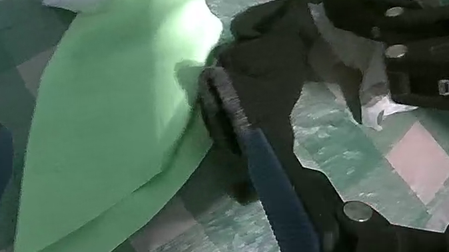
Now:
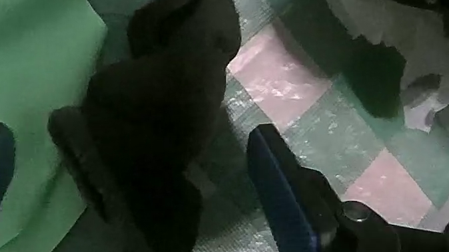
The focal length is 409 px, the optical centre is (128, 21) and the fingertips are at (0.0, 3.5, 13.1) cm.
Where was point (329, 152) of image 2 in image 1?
[347, 148]
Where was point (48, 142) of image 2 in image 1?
[186, 104]
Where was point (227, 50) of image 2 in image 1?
[306, 42]
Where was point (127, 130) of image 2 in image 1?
[241, 95]
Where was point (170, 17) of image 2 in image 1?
[266, 19]
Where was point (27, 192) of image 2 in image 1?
[165, 143]
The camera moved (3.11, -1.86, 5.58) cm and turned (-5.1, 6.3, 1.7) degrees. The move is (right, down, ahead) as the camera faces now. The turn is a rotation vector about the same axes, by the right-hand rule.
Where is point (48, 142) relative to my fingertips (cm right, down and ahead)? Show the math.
In image 1: (186, 104)
Lens distortion: small
With the camera's turn undone = (186, 104) rotated by (5.1, -6.3, -1.7) degrees = (142, 65)
Disparity in x = 142 - 48 = 94 px
Pixels from centre = 142 - 128 = 14 px
Depth = (focal length * move right - pixels from centre * move ahead) / disparity = (409 * 3.11 - 14 * 5.58) / 94 = (1271.99 - 78.12) / 94 = 1193.87 / 94 = 12.7 cm
Right of the camera: about -2.6 cm
Down from the camera: about 4.0 cm
Offset = (right, down, depth) - fingertips = (-2.6, 4.0, 12.7) - (0.0, 3.5, 13.1) = (-2.6, 0.5, -0.4) cm
Between the fingers? maybe
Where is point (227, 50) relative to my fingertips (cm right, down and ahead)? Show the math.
In image 1: (306, 42)
Lens distortion: significant, but it mostly cancels in the depth
With the camera's turn undone = (306, 42) rotated by (5.1, -6.3, -1.7) degrees = (255, 1)
Disparity in y = 1 - 50 = -49 px
Pixels from centre = 1 - 21 = -20 px
Depth = (focal length * move down - pixels from centre * move ahead) / disparity = (409 * (-1.86) - (-20) * 5.58) / (-49) = (-760.74 - (-111.6)) / (-49) = -649.14 / (-49) = 13.2 cm
Right of the camera = (x - centre x) * depth / focal length = (227 - 128) * 13.2 / 409 = 3.2 cm
Down from the camera = (y - centre y) * depth / focal length = (50 - 21) * 13.2 / 409 = 0.9 cm
Offset = (right, down, depth) - fingertips = (3.2, 0.9, 13.2) - (0.0, 3.5, 13.1) = (3.2, -2.6, 0.1) cm
Between the fingers? no
